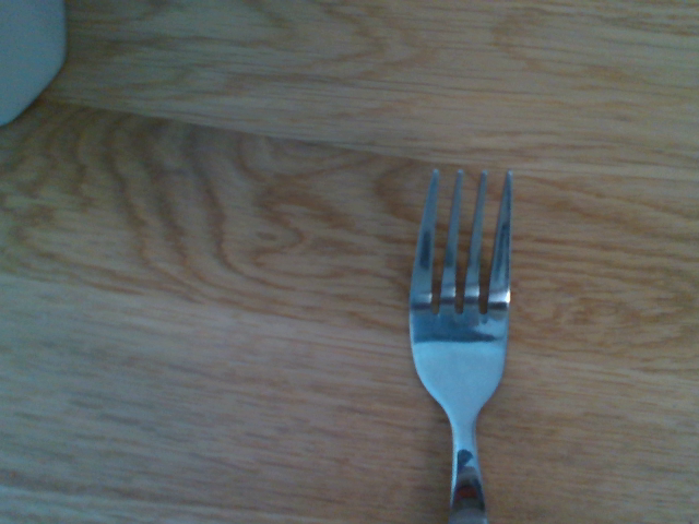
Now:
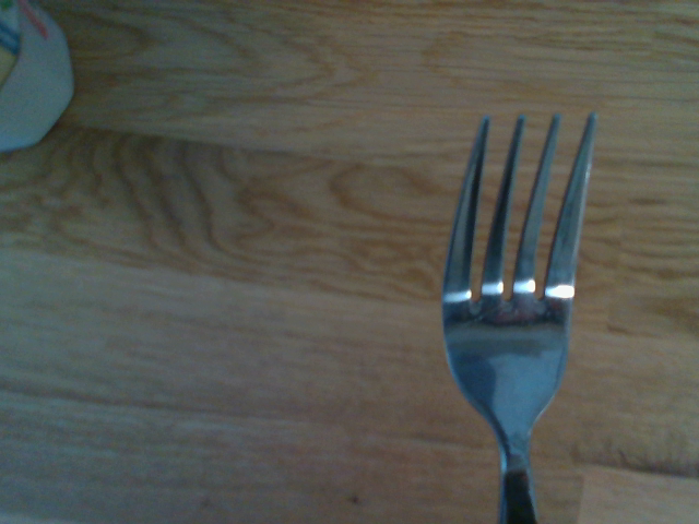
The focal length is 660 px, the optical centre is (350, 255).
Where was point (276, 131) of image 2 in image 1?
[309, 120]
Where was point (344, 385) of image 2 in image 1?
[391, 451]
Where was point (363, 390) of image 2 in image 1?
[415, 457]
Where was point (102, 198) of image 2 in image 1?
[80, 200]
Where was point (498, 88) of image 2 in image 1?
[586, 75]
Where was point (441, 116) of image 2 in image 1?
[516, 106]
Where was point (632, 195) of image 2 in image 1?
out of view
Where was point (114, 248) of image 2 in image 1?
[92, 264]
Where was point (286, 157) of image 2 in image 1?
[320, 153]
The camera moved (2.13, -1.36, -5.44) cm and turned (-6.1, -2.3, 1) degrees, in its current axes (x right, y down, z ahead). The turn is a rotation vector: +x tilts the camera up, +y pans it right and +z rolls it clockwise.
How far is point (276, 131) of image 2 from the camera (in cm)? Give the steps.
Same point in image 1: (309, 120)
Lens distortion: small
Corrected for the turn = (309, 120) rotated by (6.1, 2.3, -1) degrees = (332, 46)
Disparity in y = 46 - 131 = -85 px
Pixels from centre = 46 - 255 = -209 px
Depth = (focal length * move down - pixels from centre * move ahead) / disparity = (660 * (-1.36) - (-209) * (-5.44)) / (-85) = (-897.6 - 1136.96) / (-85) = -2034.56 / (-85) = 23.9 cm
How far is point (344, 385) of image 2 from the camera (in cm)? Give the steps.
Same point in image 1: (391, 451)
Lens distortion: small
Corrected for the turn = (391, 451) rotated by (6.1, 2.3, -1) degrees = (419, 376)
Disparity in x = 419 - 344 = 75 px
Pixels from centre = 419 - 350 = 69 px
Depth = (focal length * move right - pixels from centre * move ahead) / disparity = (660 * 2.13 - 69 * (-5.44)) / 75 = (1405.8 - (-375.36)) / 75 = 1781.16 / 75 = 23.7 cm
